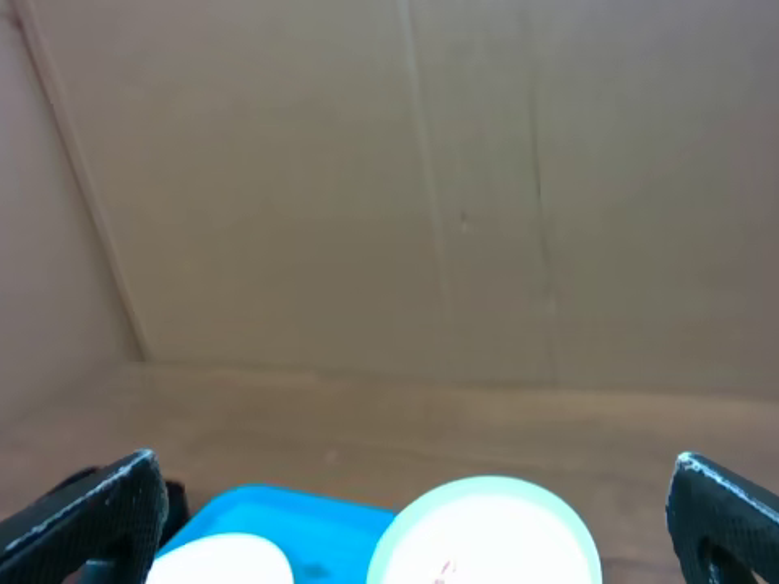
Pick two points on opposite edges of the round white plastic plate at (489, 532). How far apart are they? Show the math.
Actual size: about 17.3 cm
Edges: (388, 530), (586, 530)
Apparent size = 586 - 388 = 198 px
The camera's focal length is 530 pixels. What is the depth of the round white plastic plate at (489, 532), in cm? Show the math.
Distance from the camera = focal length * actual size / apparent size = 530 * 17.3 / 198 = 46.3 cm
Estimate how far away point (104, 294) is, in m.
1.068
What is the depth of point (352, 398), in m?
0.784
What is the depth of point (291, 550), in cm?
51.7
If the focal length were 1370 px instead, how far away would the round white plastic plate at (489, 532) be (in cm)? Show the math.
Distance from the camera = focal length * actual size / apparent size = 1370 * 17.3 / 198 = 119.7 cm
